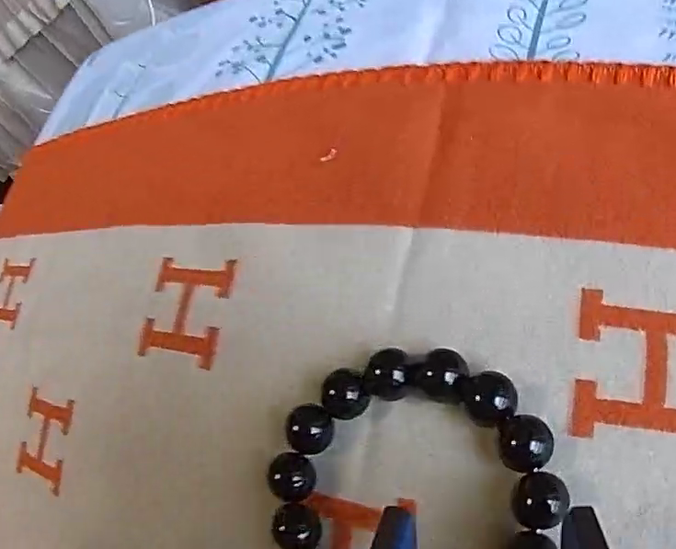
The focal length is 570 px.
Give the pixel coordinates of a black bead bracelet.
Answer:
[413,507]

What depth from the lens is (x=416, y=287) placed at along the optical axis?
178 millimetres

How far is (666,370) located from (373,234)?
4.16 inches

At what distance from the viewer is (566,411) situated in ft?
0.458

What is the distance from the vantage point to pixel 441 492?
0.481 ft

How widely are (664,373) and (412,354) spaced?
74 mm

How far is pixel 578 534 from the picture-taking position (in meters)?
0.089

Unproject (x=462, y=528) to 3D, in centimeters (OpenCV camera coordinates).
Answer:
(3.2, 6.9, 13.9)

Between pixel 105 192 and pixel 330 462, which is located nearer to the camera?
pixel 330 462

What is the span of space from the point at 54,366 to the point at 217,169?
4.92 inches

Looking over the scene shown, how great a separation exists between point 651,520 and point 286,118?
0.691ft

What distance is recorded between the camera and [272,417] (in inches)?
7.19

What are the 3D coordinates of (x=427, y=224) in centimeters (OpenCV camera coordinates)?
(2.9, -1.7, 18.6)

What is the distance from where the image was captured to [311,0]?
0.959ft

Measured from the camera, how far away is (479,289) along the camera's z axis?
16.7 centimetres

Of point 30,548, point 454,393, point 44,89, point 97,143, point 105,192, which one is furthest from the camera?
point 44,89

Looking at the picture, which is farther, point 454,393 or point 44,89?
point 44,89

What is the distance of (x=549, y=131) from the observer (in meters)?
0.181
